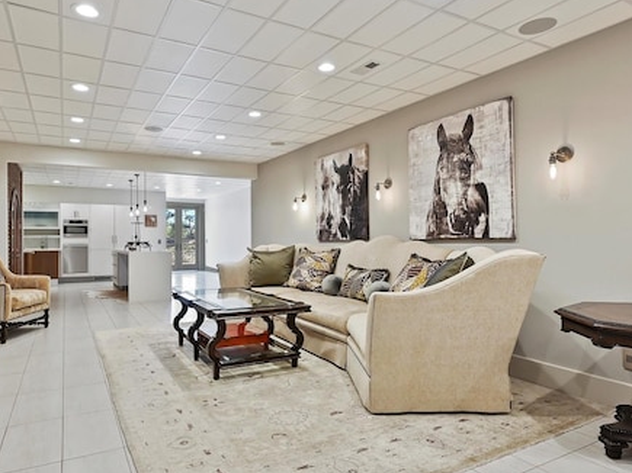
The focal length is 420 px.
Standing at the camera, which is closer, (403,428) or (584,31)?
(403,428)

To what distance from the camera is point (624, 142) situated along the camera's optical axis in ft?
9.83

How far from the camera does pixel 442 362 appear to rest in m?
2.70

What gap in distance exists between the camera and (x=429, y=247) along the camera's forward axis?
13.6 ft

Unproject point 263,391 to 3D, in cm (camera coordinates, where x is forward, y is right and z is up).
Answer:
(308, -40, -115)

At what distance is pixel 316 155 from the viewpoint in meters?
6.36

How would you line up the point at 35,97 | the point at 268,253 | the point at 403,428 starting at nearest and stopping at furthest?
the point at 403,428 < the point at 35,97 < the point at 268,253

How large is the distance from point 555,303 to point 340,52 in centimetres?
260

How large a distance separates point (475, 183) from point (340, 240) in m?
2.25

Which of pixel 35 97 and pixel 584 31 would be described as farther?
pixel 35 97

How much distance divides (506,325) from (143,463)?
225 cm

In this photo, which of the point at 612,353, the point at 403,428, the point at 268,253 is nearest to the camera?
the point at 403,428

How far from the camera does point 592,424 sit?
269cm

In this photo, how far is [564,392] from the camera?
10.7 ft

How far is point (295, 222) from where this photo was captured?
22.6 feet

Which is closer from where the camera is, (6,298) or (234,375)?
(234,375)

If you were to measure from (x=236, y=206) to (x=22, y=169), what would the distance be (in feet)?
18.5

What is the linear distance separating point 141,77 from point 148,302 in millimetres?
4667

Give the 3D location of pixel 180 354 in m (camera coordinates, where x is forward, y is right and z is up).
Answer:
(3.96, -1.32, -1.14)

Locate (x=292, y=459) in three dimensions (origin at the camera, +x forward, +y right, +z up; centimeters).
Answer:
(213, -13, -114)

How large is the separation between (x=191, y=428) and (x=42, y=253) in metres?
10.00

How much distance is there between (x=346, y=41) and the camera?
10.3 ft

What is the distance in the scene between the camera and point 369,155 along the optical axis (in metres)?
5.30
